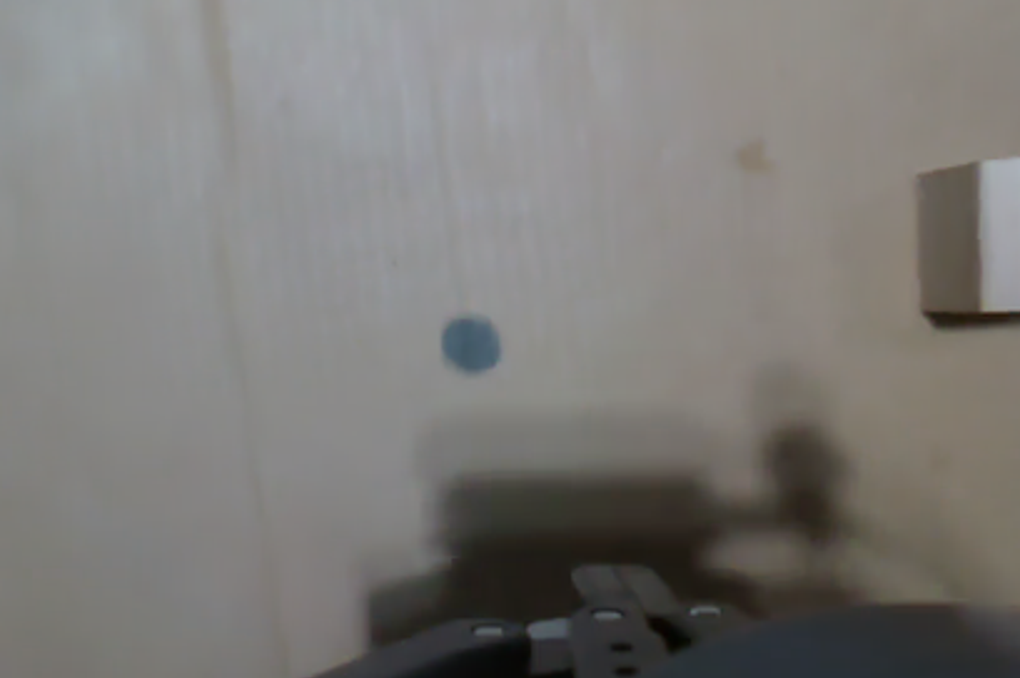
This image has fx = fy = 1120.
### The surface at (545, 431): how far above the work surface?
0.000 meters

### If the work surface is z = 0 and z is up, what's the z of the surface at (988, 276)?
0.051 meters

